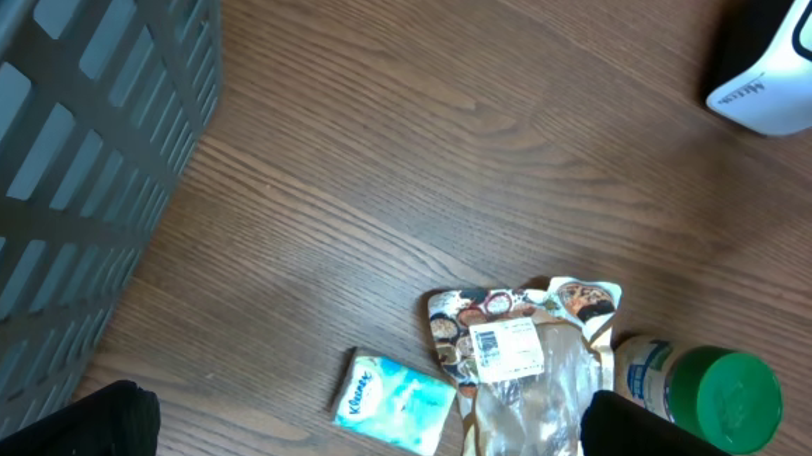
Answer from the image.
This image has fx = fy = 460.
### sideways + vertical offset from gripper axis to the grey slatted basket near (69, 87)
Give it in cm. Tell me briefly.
Move the gripper 8.3 cm left and 5.7 cm up.

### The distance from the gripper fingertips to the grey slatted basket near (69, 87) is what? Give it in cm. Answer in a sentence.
The distance from the fingertips to the grey slatted basket is 11.8 cm.

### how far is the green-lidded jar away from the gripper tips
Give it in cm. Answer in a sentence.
From the end effector fingertips to the green-lidded jar it is 29.8 cm.

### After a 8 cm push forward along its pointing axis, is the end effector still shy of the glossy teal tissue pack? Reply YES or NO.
YES.

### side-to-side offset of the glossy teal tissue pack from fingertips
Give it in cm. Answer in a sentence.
With respect to the gripper tips, the lateral displacement of the glossy teal tissue pack is 2.0 cm right.

